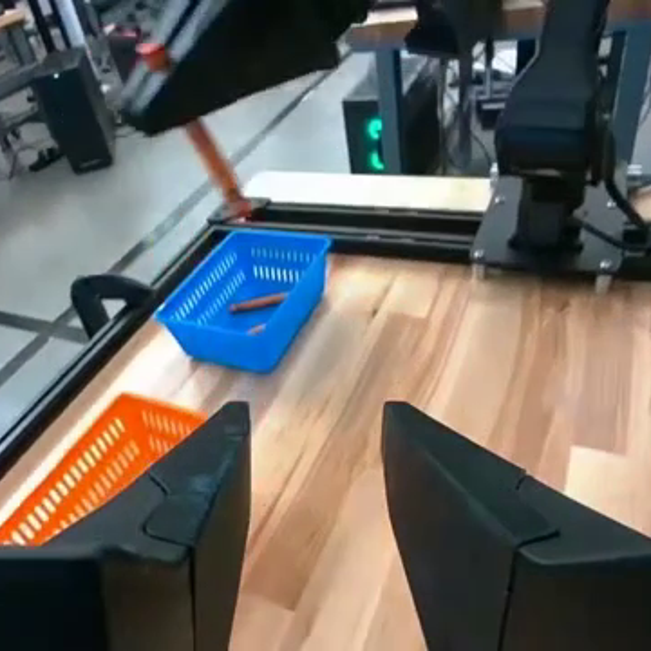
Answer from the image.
**What depth would a depth sensor at the camera report for the red basket at (x=143, y=425), in centimeters? Round it.**
45 cm, roughly.

**Looking at the image, how far left or right of the fingertips is the red basket at (x=143, y=425), in centimeters? Round it.**
Roughly 11 cm to the left for the red basket at (x=143, y=425).

